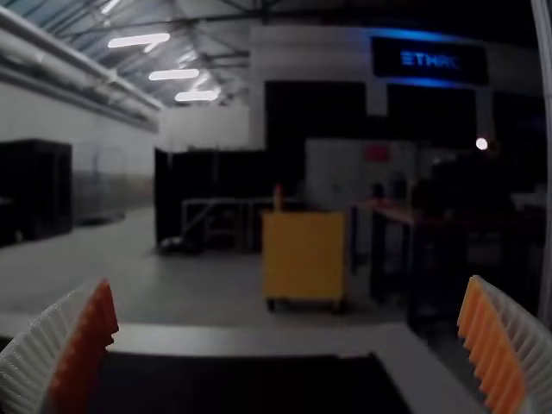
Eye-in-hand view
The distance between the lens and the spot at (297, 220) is 12.9 feet.
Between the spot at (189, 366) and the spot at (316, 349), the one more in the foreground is the spot at (189, 366).
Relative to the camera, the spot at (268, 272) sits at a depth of 13.0 feet.
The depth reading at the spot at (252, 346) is 3.4 feet.
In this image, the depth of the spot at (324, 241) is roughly 12.8 feet.
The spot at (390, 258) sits 14.8 feet from the camera.
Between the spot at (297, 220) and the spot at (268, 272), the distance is 1.6 feet.
